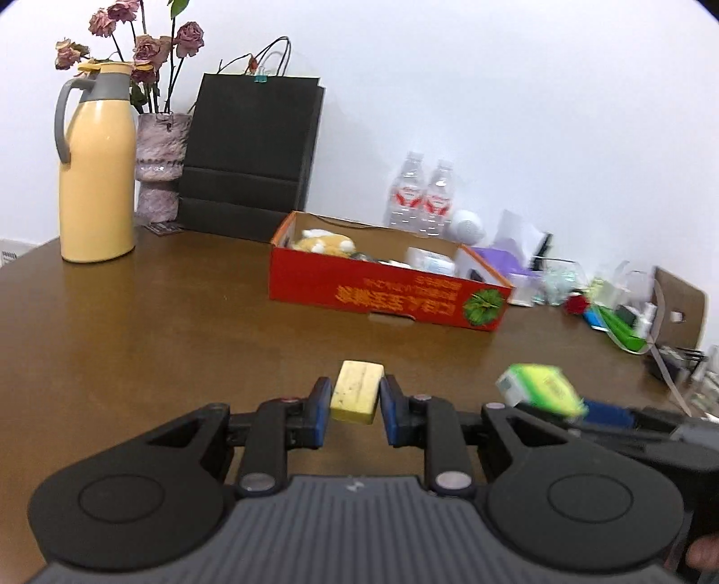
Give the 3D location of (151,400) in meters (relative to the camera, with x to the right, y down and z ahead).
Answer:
(-0.161, 0.076, 0.218)

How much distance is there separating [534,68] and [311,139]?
54.4 centimetres

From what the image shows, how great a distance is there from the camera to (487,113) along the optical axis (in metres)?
0.614

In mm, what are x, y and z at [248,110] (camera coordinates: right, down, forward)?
(-203, -356, 524)

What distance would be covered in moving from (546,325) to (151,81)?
0.851 m

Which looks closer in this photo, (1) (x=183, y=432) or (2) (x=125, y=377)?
(1) (x=183, y=432)

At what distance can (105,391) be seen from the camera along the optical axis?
8.12 inches

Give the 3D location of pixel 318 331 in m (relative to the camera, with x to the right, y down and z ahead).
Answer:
(-0.043, 0.032, 0.365)

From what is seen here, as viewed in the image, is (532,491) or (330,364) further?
(330,364)

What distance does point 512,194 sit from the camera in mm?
691

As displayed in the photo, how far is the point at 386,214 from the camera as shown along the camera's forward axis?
2.334 ft

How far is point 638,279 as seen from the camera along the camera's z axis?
737 mm

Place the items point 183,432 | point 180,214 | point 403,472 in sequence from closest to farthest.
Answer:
point 183,432 < point 403,472 < point 180,214

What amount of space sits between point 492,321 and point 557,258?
47.5 cm

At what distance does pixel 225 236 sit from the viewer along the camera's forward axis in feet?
1.973

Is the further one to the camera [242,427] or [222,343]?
[222,343]

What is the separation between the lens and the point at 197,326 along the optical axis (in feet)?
1.056

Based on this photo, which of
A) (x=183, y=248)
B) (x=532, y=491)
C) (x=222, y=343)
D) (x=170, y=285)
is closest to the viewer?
(x=532, y=491)

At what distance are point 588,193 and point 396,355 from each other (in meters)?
0.716

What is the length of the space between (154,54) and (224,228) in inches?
14.96

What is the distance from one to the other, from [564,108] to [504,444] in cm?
84.8

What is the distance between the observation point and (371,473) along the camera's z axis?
209 millimetres

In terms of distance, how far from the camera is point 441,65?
572mm
